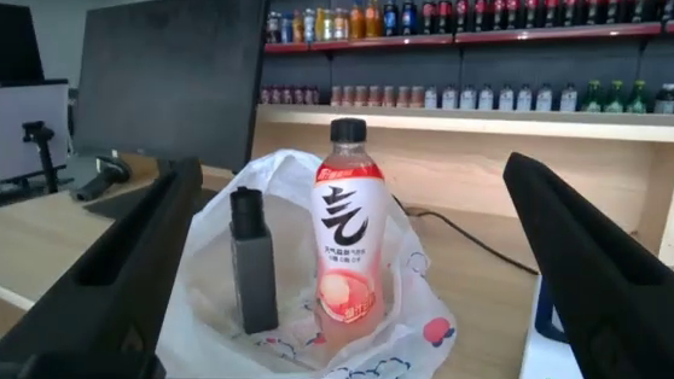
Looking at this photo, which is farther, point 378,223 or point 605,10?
point 605,10

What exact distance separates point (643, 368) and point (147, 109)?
0.762 metres

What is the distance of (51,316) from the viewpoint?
2.59 inches

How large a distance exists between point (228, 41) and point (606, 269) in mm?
610

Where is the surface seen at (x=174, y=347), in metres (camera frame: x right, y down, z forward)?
(-0.133, 0.129, 0.322)

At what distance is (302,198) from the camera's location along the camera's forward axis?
1.534 feet

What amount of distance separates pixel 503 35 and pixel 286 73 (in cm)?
136.2

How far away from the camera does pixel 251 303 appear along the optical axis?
0.380 meters

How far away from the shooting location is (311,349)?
1.211 feet

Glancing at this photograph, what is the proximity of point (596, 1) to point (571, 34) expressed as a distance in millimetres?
111

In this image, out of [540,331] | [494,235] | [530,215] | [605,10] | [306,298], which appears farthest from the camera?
[605,10]

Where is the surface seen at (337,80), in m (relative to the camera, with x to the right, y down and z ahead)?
(0.003, -0.624, 2.259)

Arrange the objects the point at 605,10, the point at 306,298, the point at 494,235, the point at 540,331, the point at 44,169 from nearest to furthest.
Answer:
the point at 540,331 < the point at 306,298 < the point at 494,235 < the point at 44,169 < the point at 605,10

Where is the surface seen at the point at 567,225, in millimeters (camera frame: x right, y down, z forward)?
(55, 8, 95)

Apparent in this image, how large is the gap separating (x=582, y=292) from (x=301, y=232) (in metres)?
0.464

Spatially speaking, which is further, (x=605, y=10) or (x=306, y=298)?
(x=605, y=10)

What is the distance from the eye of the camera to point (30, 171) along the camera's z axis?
1007mm

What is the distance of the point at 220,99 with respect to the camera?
1.988 feet

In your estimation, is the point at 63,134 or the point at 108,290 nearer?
the point at 108,290

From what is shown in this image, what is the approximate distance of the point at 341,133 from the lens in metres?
0.318

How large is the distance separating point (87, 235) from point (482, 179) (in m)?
0.662

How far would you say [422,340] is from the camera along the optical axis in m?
0.334

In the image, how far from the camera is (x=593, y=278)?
3.33 inches
